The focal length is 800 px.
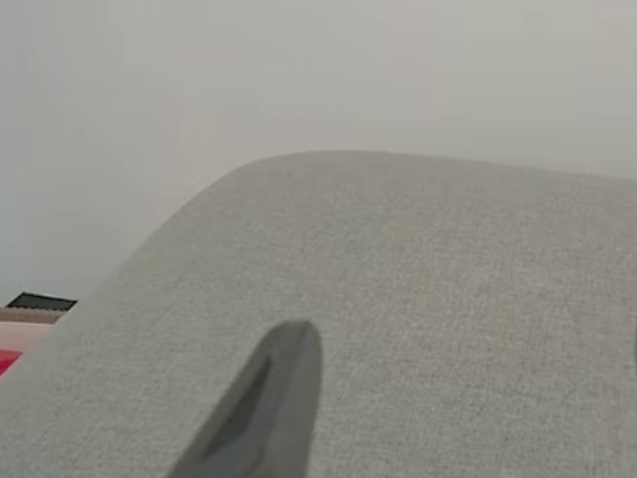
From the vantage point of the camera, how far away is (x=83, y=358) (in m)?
0.402

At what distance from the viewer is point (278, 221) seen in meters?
0.491

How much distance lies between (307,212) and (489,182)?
11.8 centimetres

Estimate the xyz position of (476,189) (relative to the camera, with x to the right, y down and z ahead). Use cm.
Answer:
(10.0, -3.1, 50.4)

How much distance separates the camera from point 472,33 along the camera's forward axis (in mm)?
671

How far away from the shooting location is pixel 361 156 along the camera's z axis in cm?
56.9

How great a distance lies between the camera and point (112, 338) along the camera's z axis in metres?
0.410

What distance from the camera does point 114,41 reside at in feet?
2.638

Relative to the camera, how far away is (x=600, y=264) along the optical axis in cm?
40.4

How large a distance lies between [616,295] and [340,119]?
432mm

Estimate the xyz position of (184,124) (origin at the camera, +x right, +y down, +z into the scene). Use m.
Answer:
(-0.129, -0.114, 0.833)

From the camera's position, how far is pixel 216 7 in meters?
0.743

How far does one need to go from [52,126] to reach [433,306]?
615 millimetres

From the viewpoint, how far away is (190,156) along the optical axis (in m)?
0.852

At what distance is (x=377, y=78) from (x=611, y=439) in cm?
48.8

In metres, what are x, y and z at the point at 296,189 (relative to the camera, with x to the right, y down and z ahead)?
(-0.013, -0.032, 0.535)

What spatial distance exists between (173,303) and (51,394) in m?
0.070
